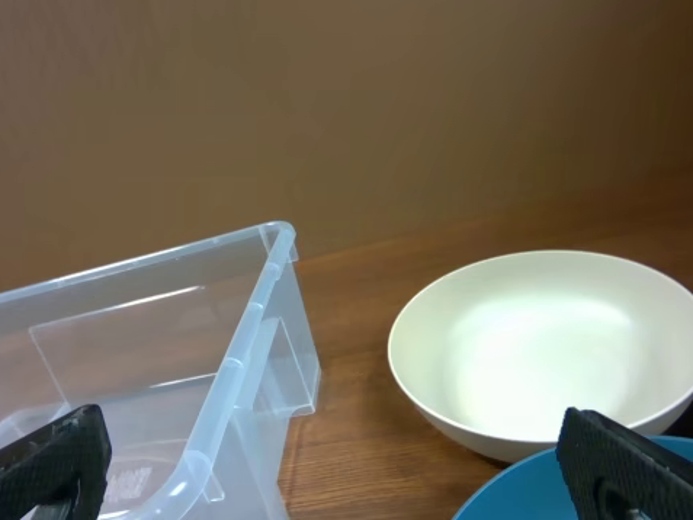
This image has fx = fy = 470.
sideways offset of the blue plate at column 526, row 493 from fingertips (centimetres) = right by 8.8
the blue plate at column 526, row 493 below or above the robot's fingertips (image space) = below
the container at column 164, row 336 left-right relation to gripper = left
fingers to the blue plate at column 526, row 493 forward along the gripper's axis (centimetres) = 8.9
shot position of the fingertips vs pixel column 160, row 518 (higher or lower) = higher
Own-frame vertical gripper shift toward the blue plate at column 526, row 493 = down
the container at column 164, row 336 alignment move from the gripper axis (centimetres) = left by 17.0 / down by 17.7
